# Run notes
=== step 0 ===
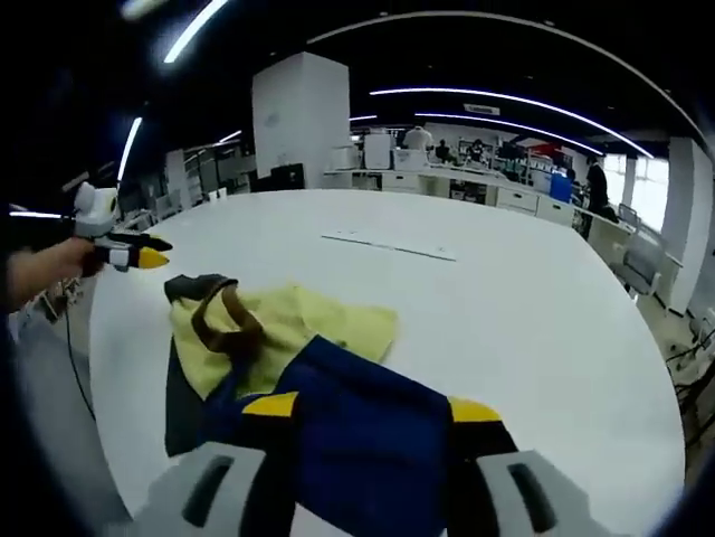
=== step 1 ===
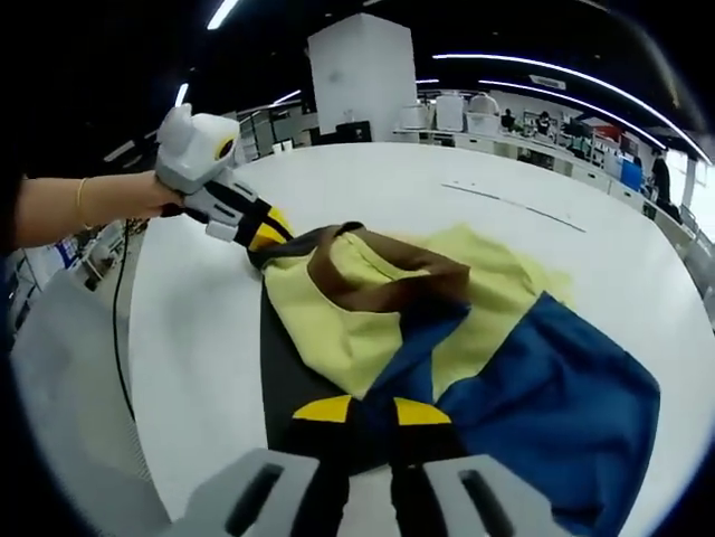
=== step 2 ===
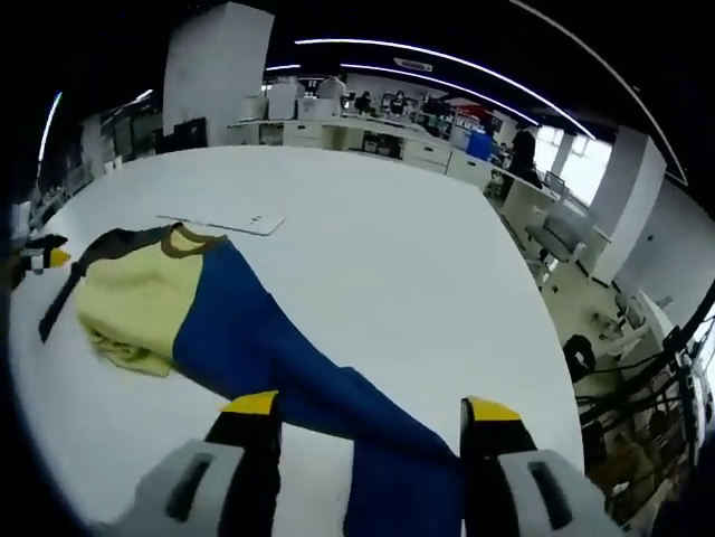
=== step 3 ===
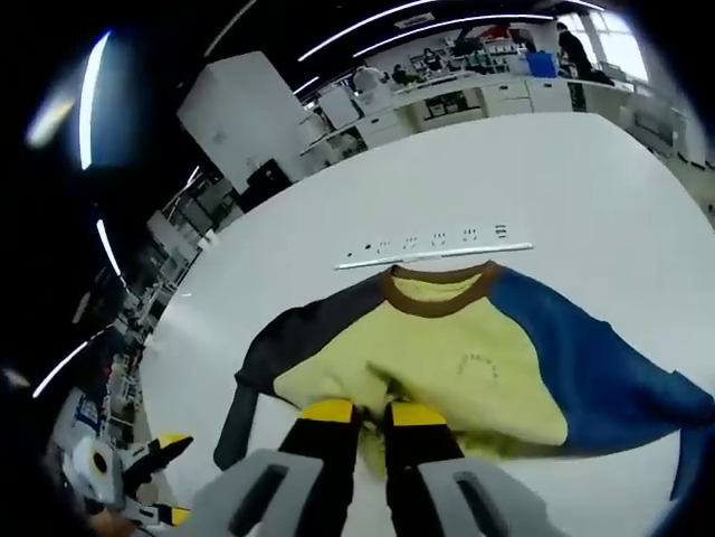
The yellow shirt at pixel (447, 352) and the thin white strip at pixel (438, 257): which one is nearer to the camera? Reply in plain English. The nearer to the camera, of the yellow shirt at pixel (447, 352) and the thin white strip at pixel (438, 257), is the yellow shirt.
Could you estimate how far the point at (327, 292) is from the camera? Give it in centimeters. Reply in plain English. The point at (327, 292) lies at roughly 36 cm from the camera.
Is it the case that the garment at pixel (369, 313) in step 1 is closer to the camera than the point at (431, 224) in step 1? yes
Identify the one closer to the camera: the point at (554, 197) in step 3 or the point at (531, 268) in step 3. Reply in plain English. Between the point at (554, 197) in step 3 and the point at (531, 268) in step 3, the one more in the foreground is the point at (531, 268) in step 3.
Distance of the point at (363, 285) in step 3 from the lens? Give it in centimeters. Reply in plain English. The point at (363, 285) in step 3 has a depth from the camera of 32 cm.
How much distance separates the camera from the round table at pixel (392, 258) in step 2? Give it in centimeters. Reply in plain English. Along the camera's viewing axis, the round table at pixel (392, 258) in step 2 is 32 cm out.
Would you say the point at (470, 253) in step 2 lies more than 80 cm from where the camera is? no
